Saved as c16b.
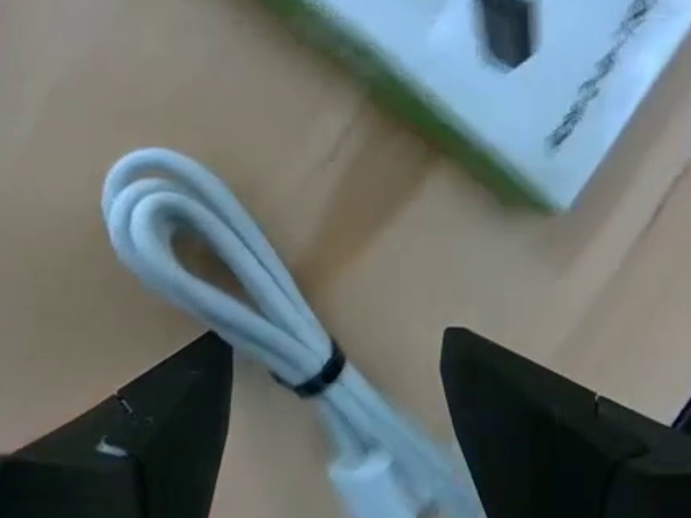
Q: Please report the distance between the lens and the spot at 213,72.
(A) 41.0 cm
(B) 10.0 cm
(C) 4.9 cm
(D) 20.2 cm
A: B
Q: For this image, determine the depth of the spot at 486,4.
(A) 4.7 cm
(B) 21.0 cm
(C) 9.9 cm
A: C
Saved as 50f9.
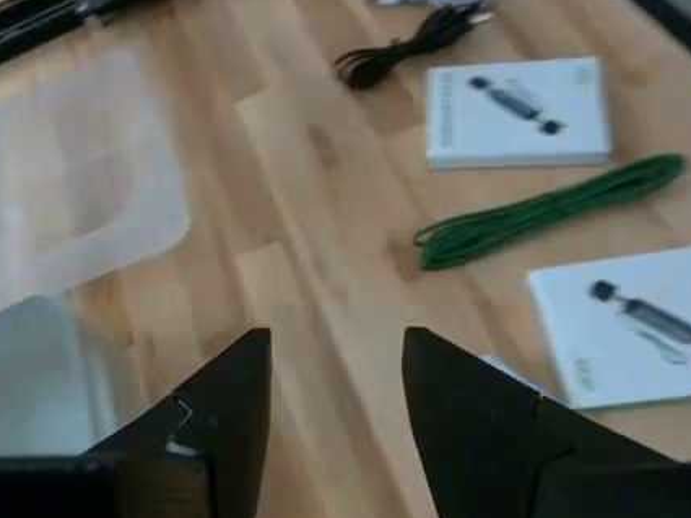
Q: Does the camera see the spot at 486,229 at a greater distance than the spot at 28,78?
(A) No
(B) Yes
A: A
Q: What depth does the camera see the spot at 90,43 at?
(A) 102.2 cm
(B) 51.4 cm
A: B
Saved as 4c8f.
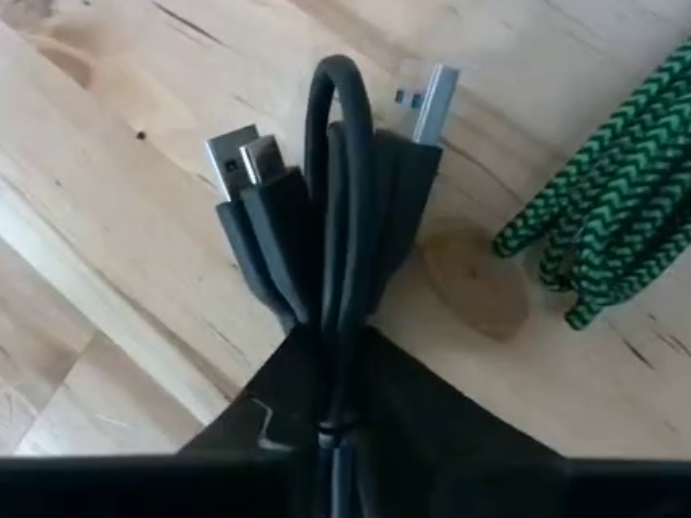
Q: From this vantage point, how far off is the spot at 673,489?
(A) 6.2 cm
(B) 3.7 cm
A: B
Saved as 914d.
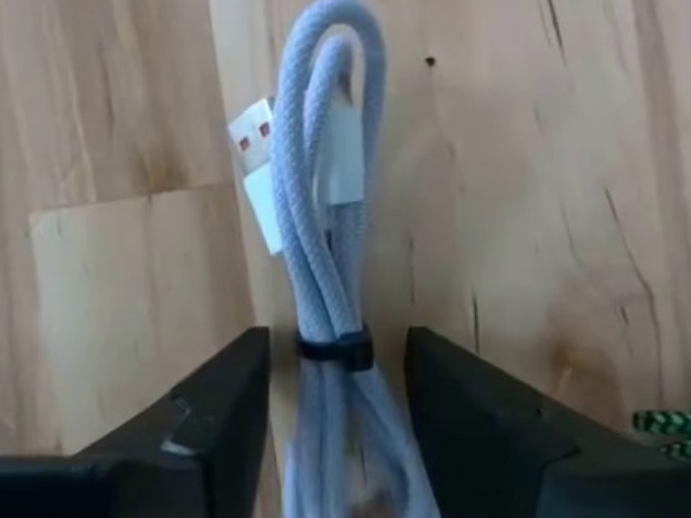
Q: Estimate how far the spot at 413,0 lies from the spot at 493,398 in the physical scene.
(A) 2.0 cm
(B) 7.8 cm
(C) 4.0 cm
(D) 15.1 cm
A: B
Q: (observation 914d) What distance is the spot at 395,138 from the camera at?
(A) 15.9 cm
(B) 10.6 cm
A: B
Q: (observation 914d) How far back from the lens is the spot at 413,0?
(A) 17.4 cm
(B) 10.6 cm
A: B
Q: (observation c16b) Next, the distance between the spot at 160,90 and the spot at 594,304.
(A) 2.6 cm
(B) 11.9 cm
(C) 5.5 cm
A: B
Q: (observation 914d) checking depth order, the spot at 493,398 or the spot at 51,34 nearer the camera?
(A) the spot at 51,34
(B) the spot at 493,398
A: B
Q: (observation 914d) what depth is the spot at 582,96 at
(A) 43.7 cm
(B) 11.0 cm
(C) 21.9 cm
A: B
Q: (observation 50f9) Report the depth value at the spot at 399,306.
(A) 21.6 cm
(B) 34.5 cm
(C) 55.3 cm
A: B
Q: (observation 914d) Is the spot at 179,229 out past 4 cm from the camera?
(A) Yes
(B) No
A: A
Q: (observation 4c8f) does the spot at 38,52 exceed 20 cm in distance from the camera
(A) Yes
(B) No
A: B
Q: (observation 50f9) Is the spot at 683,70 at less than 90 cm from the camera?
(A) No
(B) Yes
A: B
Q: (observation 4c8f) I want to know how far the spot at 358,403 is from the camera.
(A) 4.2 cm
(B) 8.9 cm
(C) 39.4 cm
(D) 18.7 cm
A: B
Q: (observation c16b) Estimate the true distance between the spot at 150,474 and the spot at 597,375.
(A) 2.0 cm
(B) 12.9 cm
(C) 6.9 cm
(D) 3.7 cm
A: B
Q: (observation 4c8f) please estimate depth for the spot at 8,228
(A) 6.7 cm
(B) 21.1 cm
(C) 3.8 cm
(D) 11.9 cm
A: D
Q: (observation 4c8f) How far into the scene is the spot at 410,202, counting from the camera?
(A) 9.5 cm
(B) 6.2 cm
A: A
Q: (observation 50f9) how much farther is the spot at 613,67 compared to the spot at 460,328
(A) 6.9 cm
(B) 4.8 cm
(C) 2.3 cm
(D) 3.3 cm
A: A
